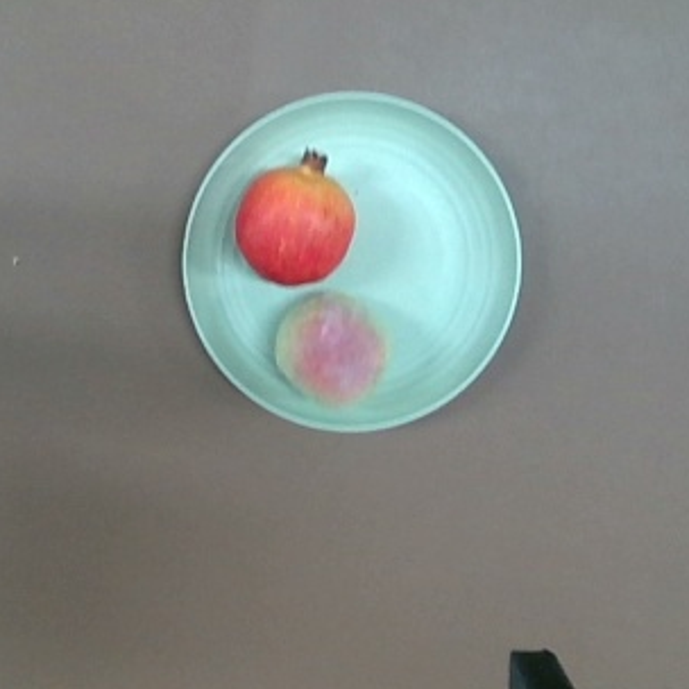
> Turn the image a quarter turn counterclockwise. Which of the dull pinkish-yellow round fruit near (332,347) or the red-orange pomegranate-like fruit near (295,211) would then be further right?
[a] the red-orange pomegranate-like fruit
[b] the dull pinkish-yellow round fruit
b
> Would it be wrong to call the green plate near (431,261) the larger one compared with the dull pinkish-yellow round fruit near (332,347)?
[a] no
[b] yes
a
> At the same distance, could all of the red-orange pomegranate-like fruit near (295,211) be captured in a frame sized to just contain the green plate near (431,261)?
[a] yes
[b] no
a
